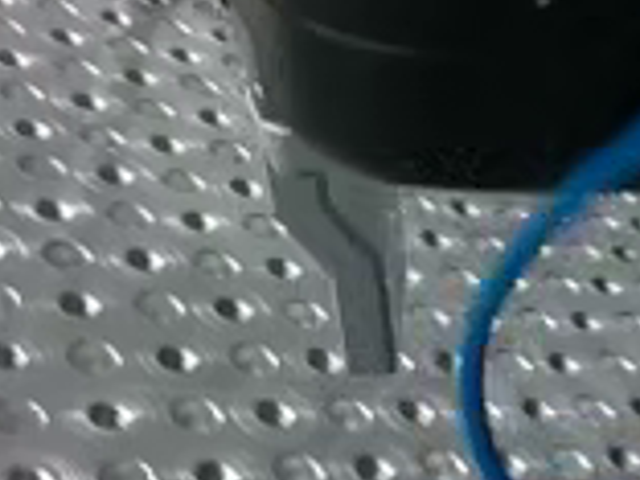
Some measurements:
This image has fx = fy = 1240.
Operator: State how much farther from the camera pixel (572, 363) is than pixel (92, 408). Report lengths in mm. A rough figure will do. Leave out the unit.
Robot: 54
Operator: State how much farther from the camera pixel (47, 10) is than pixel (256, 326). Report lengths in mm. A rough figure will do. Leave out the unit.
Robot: 78
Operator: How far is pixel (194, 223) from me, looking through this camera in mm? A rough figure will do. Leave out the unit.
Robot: 263
